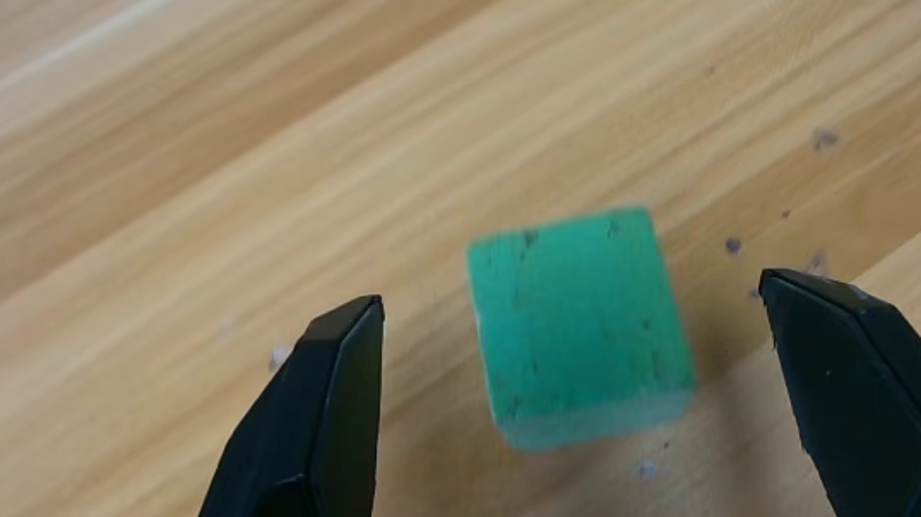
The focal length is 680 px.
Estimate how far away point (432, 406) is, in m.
0.172
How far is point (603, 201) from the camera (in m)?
0.188
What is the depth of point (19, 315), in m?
0.200
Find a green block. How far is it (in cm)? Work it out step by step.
Pixel: (579, 322)
Opposite edges: (481, 350), (677, 309)
Apparent size = √((677 - 481)² + (350 - 309)²) = 200 px
Real size ≈ 3.9 cm
Depth = focal length × real size / apparent size = 680 × 3.9 / 200 = 13.3 cm
